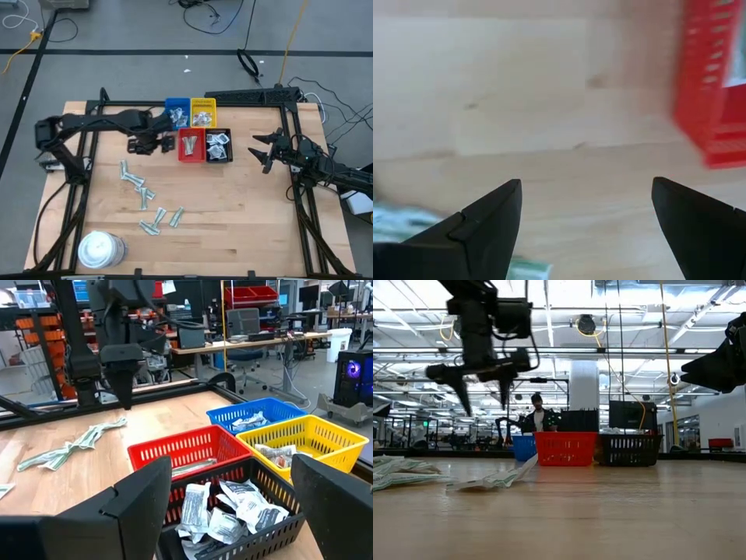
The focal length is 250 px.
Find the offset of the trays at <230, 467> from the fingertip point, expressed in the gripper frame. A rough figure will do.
right by 20 millimeters; down by 108 millimeters; forward by 182 millimeters
